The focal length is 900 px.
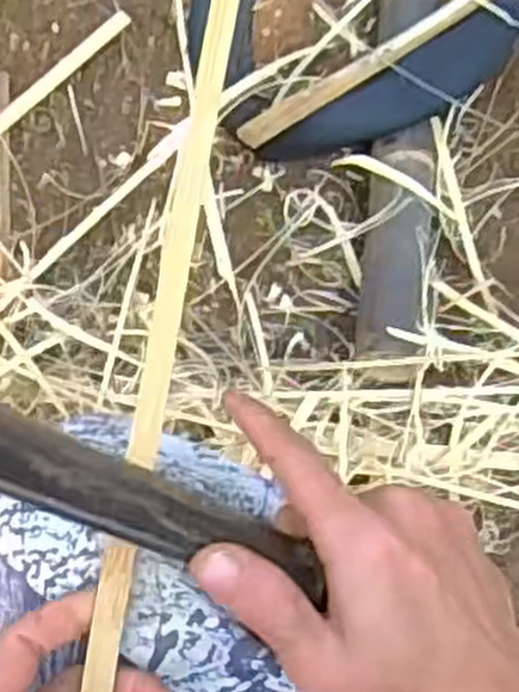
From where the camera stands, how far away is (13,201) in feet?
3.03

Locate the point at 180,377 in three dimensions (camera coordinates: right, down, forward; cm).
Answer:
(-7.5, 3.0, 85.4)

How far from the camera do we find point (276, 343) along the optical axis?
881 mm

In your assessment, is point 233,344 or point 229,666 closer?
point 229,666

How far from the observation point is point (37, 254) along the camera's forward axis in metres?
0.90

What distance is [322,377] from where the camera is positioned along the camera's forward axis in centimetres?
87.5

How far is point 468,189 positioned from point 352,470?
0.34 metres

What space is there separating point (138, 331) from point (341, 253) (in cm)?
22.2

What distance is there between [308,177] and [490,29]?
252mm

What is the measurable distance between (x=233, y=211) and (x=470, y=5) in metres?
0.34

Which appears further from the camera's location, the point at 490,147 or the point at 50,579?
the point at 490,147

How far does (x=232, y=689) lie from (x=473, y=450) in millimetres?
542

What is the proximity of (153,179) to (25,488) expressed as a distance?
2.251 ft

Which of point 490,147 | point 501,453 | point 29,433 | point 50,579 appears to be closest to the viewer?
point 29,433

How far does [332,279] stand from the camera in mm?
930

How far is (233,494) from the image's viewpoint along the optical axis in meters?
0.39

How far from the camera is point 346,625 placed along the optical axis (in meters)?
0.31

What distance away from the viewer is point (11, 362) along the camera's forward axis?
841 mm

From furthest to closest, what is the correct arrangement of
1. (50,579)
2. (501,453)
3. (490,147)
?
(490,147) → (501,453) → (50,579)

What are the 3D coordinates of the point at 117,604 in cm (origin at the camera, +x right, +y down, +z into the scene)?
(-5.5, 10.0, 33.9)

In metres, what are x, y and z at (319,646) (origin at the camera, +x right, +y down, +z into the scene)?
(0.021, 0.105, 0.309)

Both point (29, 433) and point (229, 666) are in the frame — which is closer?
point (29, 433)

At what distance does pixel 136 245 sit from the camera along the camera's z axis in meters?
0.92
